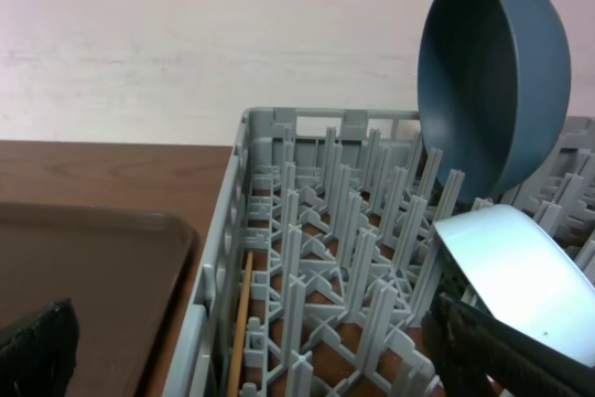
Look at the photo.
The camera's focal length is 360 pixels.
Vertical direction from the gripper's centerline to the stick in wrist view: Down.
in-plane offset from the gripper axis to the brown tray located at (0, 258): 10.0 in to the left; 5.4 in down.
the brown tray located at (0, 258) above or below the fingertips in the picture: Above.
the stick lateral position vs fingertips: 0.2 in to the left.
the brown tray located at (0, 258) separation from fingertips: 14.5 in.
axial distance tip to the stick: 4.5 in.
